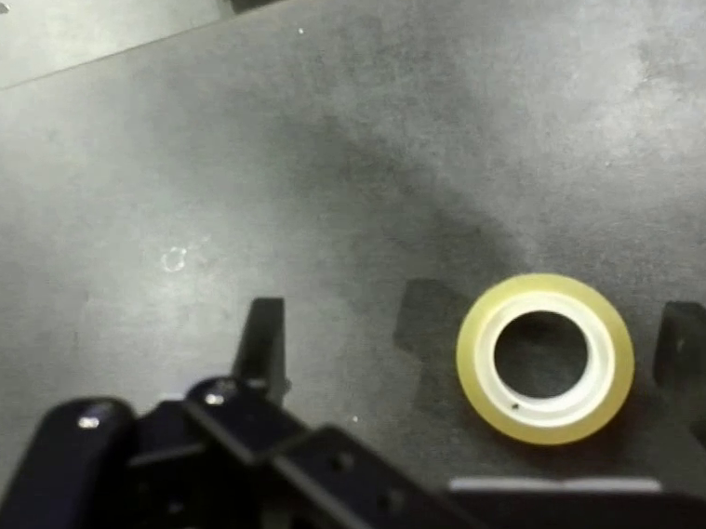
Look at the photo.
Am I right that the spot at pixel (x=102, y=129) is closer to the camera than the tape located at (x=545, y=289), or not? No.
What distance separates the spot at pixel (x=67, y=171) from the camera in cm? 23.1
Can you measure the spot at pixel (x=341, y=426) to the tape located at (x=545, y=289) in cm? 7.4
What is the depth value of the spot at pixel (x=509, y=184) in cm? 20.0
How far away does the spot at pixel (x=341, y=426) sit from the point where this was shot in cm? 20.9
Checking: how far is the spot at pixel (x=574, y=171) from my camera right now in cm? 19.6
